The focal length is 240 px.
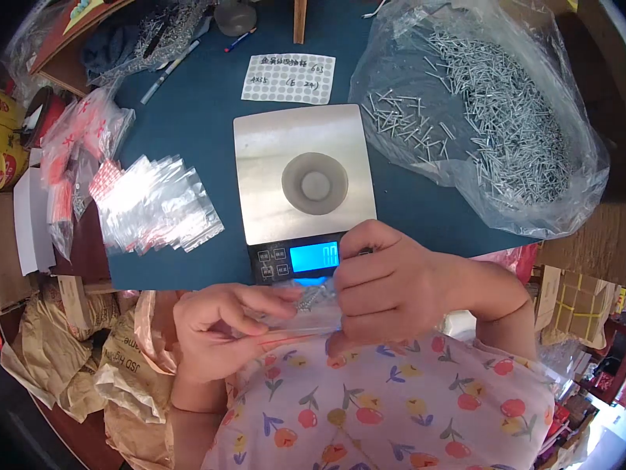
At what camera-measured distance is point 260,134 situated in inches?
10.52

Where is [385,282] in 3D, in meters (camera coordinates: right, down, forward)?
(0.042, 0.028, 0.133)

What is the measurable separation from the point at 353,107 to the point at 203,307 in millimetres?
274

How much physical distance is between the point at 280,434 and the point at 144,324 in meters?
0.356

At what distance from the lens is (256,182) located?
0.894 feet

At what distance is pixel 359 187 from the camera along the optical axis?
0.916 feet

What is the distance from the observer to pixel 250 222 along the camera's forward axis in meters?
0.276

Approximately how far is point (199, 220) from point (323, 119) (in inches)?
8.23

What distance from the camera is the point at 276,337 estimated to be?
0.525ft

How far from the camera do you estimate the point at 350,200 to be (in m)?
0.280

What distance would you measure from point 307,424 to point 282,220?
0.744 feet

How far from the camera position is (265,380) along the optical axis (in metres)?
0.233

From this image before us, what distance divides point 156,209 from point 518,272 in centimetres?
83.8

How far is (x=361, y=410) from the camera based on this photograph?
0.619 ft

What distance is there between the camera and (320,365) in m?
0.247

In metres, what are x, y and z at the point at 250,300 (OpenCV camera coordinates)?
(-0.045, 0.047, 0.163)

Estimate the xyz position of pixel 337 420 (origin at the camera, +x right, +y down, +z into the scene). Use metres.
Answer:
(0.022, 0.185, 0.187)
